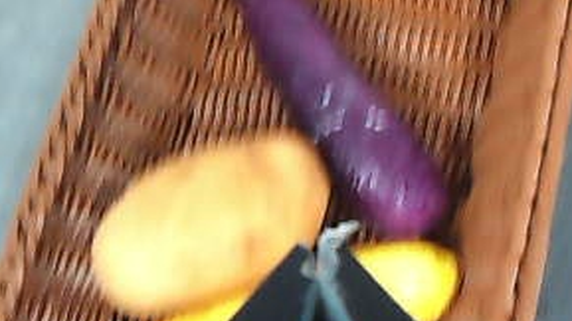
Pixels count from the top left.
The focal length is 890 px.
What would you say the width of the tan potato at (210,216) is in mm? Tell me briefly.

Close to 51 mm.

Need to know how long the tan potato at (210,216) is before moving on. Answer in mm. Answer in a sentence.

I'd say 89 mm.

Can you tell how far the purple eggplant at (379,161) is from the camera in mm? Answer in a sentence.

I'd say 337 mm.

